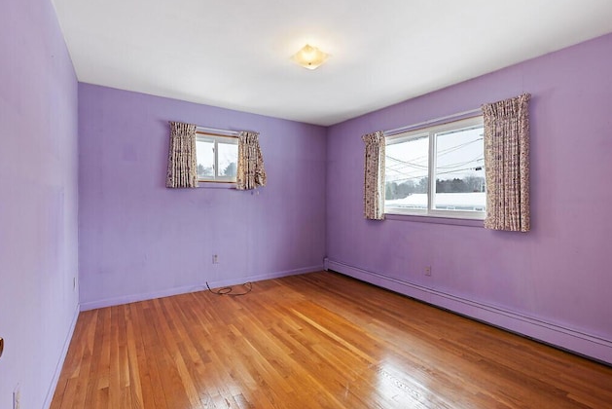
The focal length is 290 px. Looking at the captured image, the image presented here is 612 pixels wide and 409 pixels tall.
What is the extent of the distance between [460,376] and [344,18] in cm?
265

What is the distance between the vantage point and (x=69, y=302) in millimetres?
2607

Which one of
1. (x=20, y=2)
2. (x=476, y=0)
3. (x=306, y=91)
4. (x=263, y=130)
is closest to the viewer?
(x=20, y=2)

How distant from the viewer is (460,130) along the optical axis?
325 centimetres

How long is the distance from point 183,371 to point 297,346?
0.89 meters

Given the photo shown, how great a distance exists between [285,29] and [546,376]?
3141mm

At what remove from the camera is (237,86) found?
3.31m

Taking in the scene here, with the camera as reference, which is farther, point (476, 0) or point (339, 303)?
point (339, 303)

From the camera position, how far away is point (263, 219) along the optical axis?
4.48 meters

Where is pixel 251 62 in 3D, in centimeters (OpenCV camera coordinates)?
(-51, -133, 273)

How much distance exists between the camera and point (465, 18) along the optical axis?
2.03 metres

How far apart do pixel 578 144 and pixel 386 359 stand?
2335mm

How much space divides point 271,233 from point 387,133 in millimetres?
2267

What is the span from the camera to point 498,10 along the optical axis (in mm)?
1943

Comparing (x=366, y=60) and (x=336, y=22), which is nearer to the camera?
(x=336, y=22)

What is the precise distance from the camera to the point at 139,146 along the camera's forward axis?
139 inches

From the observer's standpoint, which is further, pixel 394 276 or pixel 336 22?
pixel 394 276

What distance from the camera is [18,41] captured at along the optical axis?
1292 millimetres

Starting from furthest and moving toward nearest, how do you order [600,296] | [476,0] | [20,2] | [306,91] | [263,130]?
[263,130] → [306,91] → [600,296] → [476,0] → [20,2]

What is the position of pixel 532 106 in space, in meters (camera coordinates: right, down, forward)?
(2.04, -0.88, 2.62)

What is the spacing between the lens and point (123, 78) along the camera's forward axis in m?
3.09

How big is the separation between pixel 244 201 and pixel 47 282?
8.74 feet

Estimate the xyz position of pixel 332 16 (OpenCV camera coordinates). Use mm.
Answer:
(183, -1313, 2022)
